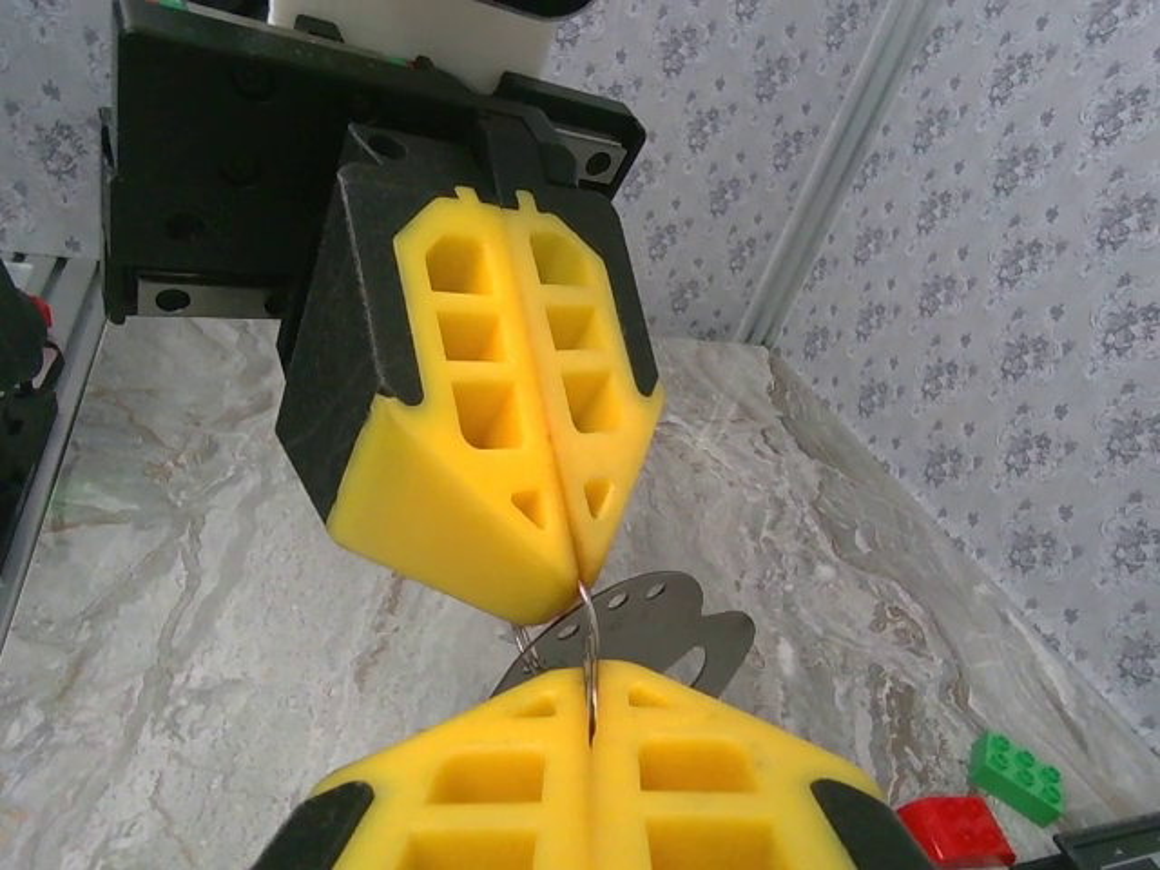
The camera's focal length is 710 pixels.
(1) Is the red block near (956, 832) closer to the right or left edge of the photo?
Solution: right
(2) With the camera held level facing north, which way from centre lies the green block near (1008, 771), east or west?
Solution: east
